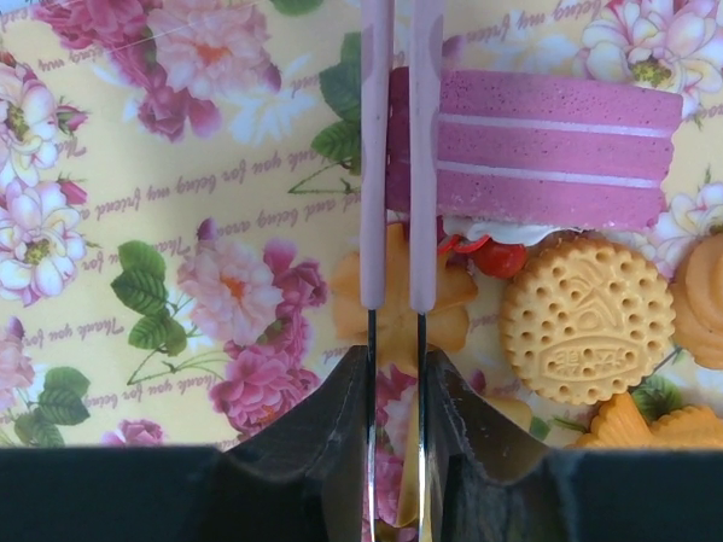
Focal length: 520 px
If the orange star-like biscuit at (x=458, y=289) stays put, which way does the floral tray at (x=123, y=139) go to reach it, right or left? right
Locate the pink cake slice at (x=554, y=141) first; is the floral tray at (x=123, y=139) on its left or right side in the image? left
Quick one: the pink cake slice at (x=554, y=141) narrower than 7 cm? yep
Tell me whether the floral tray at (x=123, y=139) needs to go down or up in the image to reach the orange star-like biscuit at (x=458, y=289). down
